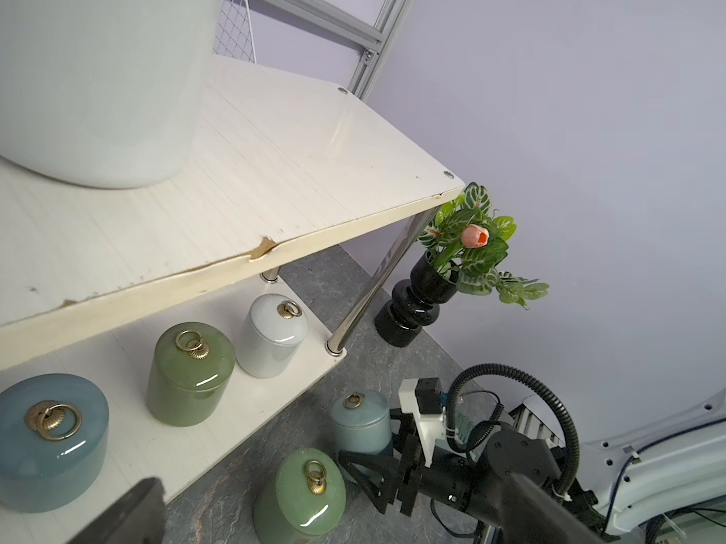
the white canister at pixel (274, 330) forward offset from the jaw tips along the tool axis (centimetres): 27.3
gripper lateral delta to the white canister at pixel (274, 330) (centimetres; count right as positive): -5.7
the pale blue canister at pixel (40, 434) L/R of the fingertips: left
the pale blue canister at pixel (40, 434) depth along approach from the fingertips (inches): 4.2
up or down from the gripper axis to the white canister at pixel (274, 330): down
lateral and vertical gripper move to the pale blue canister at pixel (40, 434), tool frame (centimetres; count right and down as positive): [-19.2, 9.1]
